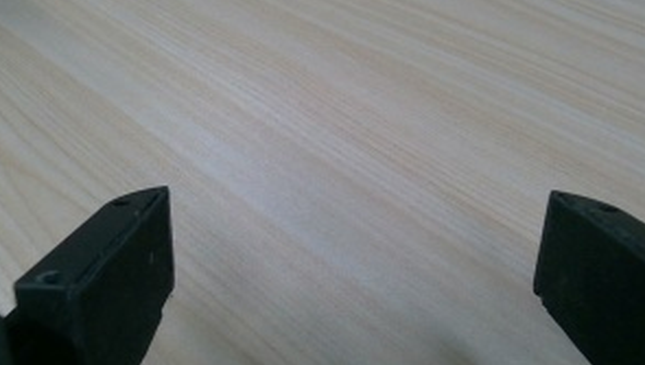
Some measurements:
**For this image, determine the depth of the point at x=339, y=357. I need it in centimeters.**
About 12.0 centimeters

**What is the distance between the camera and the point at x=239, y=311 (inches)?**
About 5.0 inches

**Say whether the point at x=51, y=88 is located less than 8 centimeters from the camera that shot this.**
No

